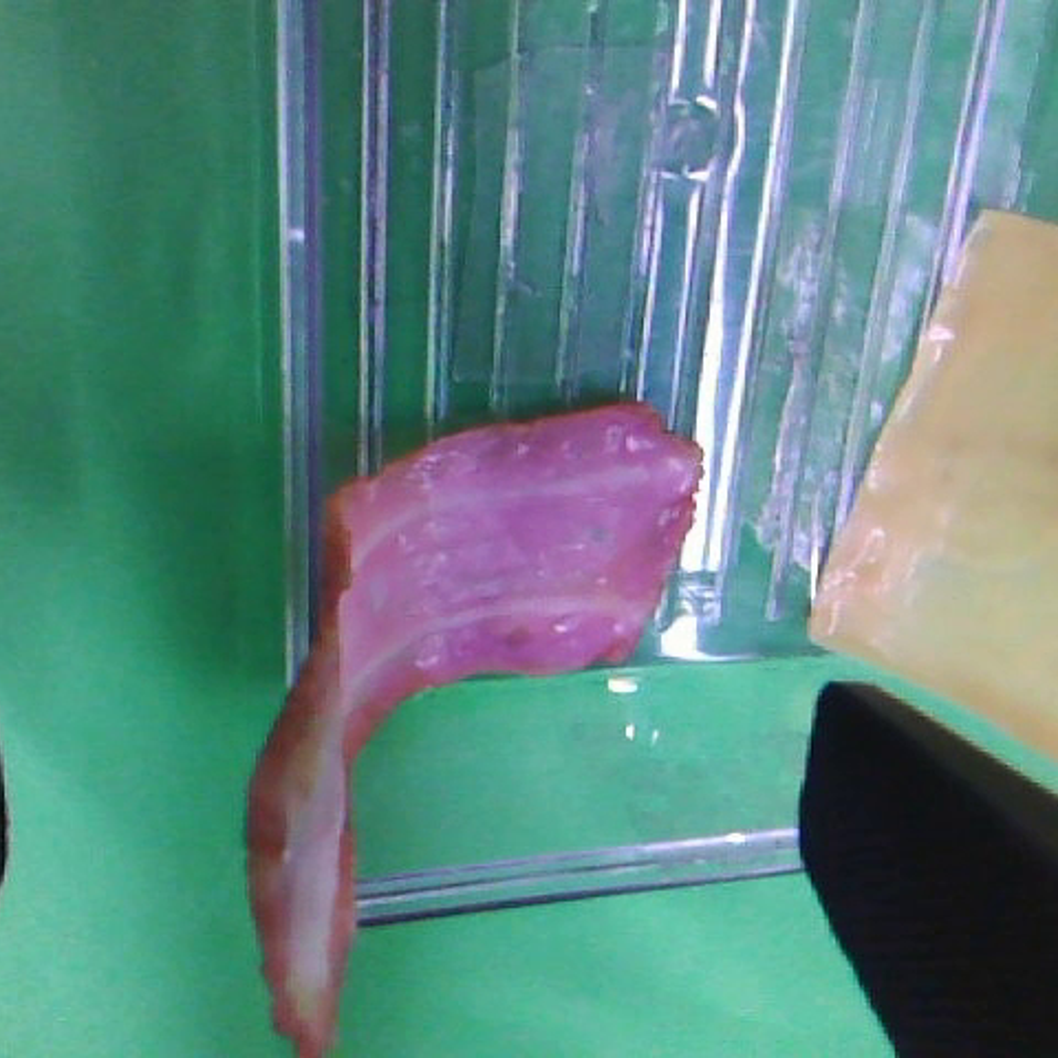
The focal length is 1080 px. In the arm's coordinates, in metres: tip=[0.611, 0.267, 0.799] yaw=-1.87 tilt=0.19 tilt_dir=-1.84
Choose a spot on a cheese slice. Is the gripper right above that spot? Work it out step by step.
Cheese slice: at (966, 578)
Spot straight below the gripper: (338, 590)
Error right in the picture ≈ 0.107 m
Error up in the picture ≈ -0.006 m
Picture right, in the arm's axes = (cos(yaw), sin(yaw)) = (cos(-1.87), sin(-1.87)) = (-0.295, -0.956)
Picture up, in the arm's axes = (-sin(yaw), cos(yaw)) = (0.956, -0.295)
Move = error right · picture right + error up · picture up = 0.107 · (-0.295, -0.956) + (-0.006) · (0.956, -0.295) = (-0.037, -0.101) m
Goal = tip + move = (0.611, 0.267) + (-0.037, -0.101) = (0.574, 0.166) m
Length of the move = √((-0.037)² + (-0.101)²) = 0.108 m
Lined up (within 0.02 m)? 0.108 ≥ 0.02, so no
